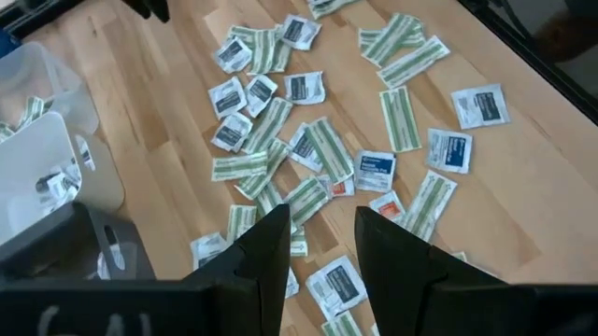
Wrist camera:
Operator question: is the green-and-white strip packet @ x=428, y=204 on the right of the gripper?
[A] No
[B] Yes
[B] Yes
Lateral offset direction of the small packet @ x=449, y=144 relative to the TCP: left or right?
[A] right
[B] left
[A] right
How far in the gripper's pointing direction does the green-and-white strip packet @ x=428, y=204 lie beyond the fingertips?
[A] 21.2 centimetres
[B] 42.5 centimetres
[A] 21.2 centimetres
